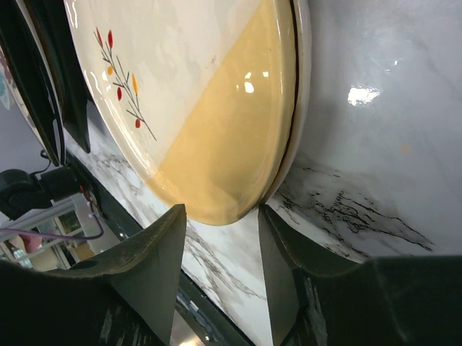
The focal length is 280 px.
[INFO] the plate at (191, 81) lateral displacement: 0.6 inches to the left
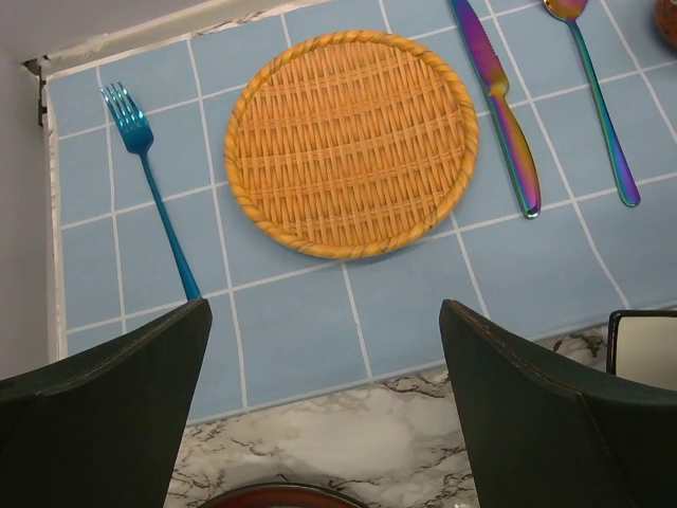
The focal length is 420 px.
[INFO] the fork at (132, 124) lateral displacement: 6.3 inches to the left
